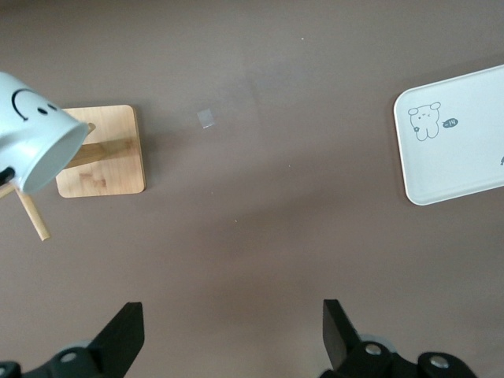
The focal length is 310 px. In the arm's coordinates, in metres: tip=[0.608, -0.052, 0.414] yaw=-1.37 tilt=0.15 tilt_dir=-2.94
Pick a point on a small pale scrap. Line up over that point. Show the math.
Small pale scrap: at (205, 116)
Spot straight below the gripper: (249, 172)
Error right in the image ≈ -0.075 m
Error up in the image ≈ 0.105 m
Image right, in the arm's axes = (cos(yaw), sin(yaw)) = (cos(-1.37), sin(-1.37)) = (0.199, -0.980)
Image up, in the arm's axes = (-sin(yaw), cos(yaw)) = (0.980, 0.199)
Move = error right × image right + error up × image up = -0.075 × (0.199, -0.980) + 0.105 × (0.980, 0.199) = (0.088, 0.094) m
Target = tip + move = (0.608, -0.052) + (0.088, 0.094) = (0.696, 0.042) m
Distance to move = √(0.088² + 0.094²) = 0.129 m
Lined up before the move (within 0.02 m)? 0.129 ≥ 0.02, so no
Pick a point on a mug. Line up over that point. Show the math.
Mug: at (41, 137)
Spot straight below the gripper: (249, 172)
Error right in the image ≈ -0.187 m
Error up in the image ≈ 0.086 m
Image right, in the arm's axes = (cos(yaw), sin(yaw)) = (cos(-1.37), sin(-1.37)) = (0.199, -0.980)
Image up, in the arm's axes = (-sin(yaw), cos(yaw)) = (0.980, 0.199)
Move = error right × image right + error up × image up = -0.187 × (0.199, -0.980) + 0.086 × (0.980, 0.199) = (0.047, 0.200) m
Target = tip + move = (0.608, -0.052) + (0.047, 0.200) = (0.655, 0.148) m
Distance to move = √(0.047² + 0.200²) = 0.205 m
Lined up before the move (within 0.02 m)? 0.205 ≥ 0.02, so no
